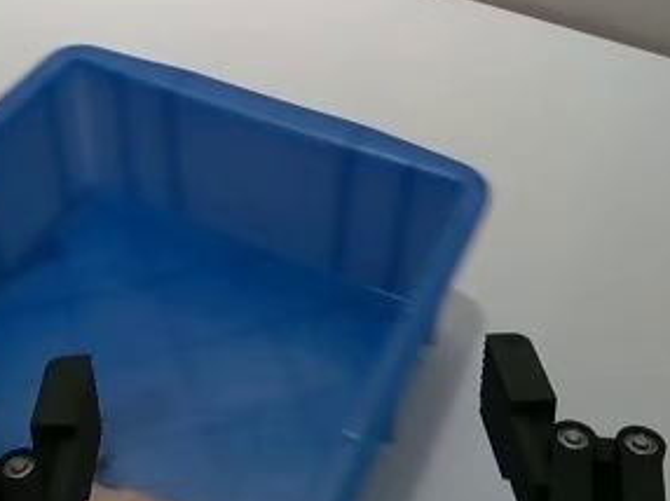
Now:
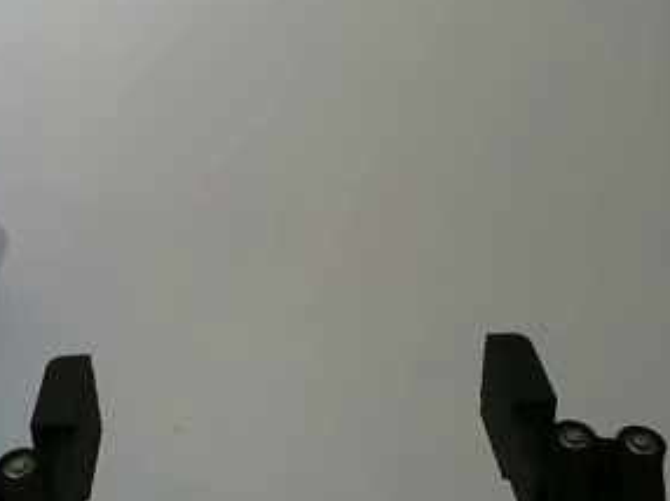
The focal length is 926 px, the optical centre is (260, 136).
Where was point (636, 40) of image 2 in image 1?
out of view
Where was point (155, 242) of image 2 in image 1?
[645, 369]
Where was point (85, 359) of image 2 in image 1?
on the gripper
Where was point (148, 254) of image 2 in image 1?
[640, 378]
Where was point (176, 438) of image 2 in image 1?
out of view
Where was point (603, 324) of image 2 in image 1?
out of view
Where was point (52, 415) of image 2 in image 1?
on the gripper
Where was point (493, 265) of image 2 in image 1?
out of view
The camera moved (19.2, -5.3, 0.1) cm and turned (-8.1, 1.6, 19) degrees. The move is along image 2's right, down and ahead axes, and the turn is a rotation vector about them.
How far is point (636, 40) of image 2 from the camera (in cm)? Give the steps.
In image 1: out of view, so can't triangulate
Depth ≈ 38.1 cm
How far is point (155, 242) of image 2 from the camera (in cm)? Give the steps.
In image 1: (645, 369)
Lens distortion: small
Corrected for the turn = (645, 369) rotated by (8.1, -1.6, -19) degrees = (642, 105)
Disparity in x = 642 - 155 = 487 px
Pixels from centre = 642 - 260 = 382 px
Depth = (focal length · move right - pixels from centre · move ahead) / disparity = (926 · 19.2 - 382 · 0.1) / 487 = (17779.2 - 38.2) / 487 = 17741 / 487 = 36.4 cm
